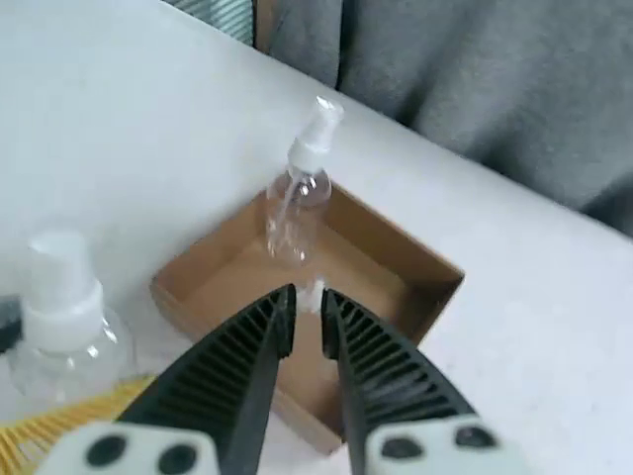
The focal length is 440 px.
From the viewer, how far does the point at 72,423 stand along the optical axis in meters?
0.16

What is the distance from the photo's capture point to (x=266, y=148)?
1.478 feet

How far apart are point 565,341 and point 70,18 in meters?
0.61

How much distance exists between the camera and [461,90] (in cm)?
45.6

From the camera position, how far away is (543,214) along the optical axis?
471mm

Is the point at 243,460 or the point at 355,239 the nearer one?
the point at 243,460

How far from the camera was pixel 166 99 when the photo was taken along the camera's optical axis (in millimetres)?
461

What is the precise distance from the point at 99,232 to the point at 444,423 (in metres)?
0.35

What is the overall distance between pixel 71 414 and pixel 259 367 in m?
0.10

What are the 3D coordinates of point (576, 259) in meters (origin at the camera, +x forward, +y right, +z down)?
(0.445, 0.246, 0.022)

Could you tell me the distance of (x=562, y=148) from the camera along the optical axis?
1.418ft

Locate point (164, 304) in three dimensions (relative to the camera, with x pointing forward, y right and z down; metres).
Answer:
(0.305, -0.112, 0.045)

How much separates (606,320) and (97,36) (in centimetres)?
59.7

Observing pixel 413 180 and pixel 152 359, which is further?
pixel 413 180

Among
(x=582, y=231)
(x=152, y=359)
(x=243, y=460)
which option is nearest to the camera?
(x=243, y=460)

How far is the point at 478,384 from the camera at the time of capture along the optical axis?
35.0cm

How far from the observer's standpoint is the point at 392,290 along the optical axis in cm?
38.6
